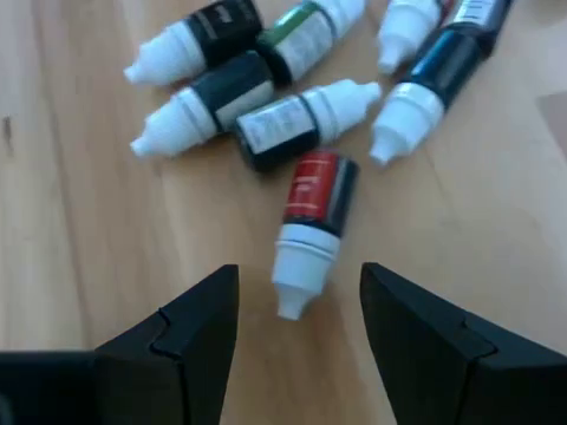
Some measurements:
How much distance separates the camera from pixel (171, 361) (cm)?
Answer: 5.6 centimeters
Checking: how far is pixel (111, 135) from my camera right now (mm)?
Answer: 131 millimeters
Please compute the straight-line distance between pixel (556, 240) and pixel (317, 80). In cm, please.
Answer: 9.4 centimeters
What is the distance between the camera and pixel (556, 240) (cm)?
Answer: 12.3 centimeters
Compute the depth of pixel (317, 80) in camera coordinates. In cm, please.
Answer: 13.7 centimeters
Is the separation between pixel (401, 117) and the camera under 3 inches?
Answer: no
